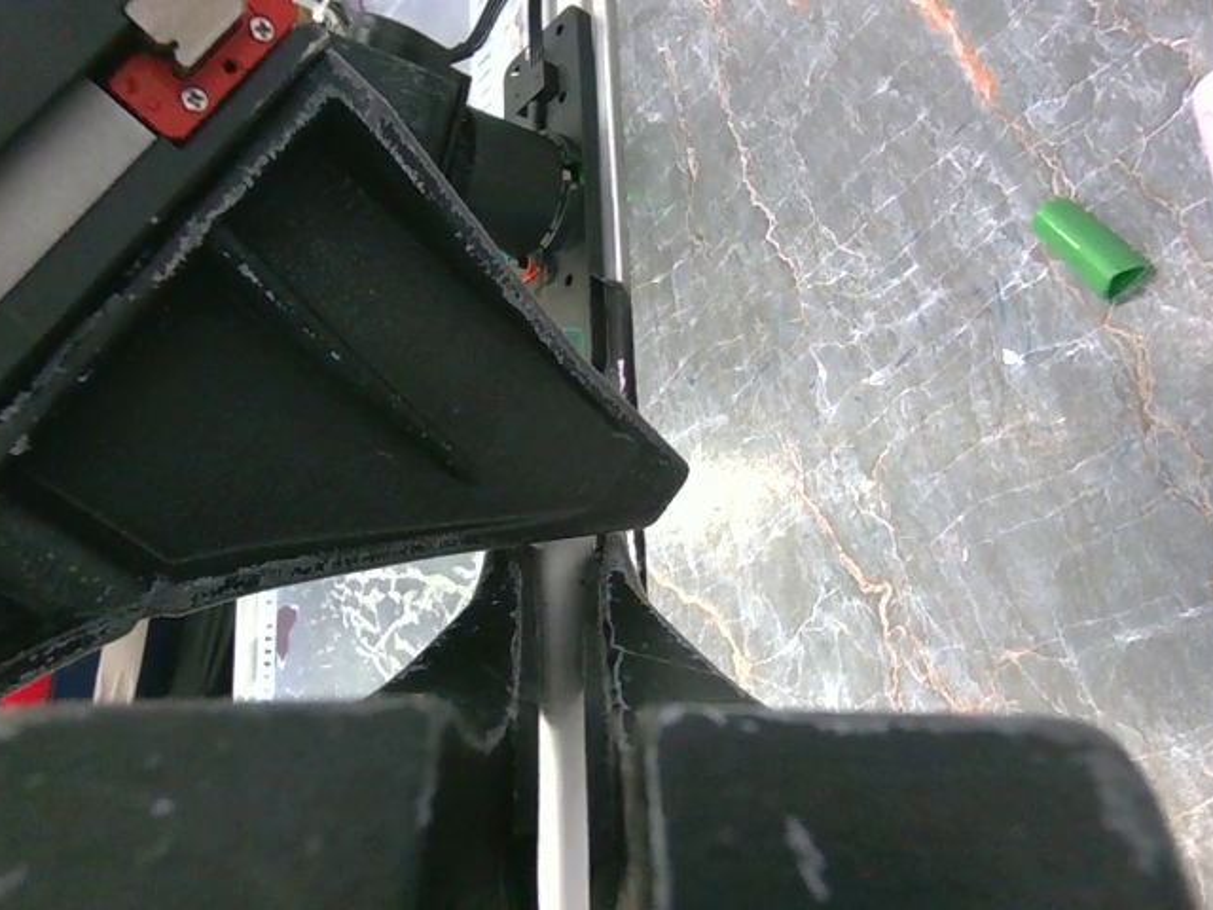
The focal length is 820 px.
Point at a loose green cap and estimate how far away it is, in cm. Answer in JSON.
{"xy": [1092, 249], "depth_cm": 21.0}
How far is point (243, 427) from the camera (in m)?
0.099
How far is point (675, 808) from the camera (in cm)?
3.2
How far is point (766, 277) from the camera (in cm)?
31.0
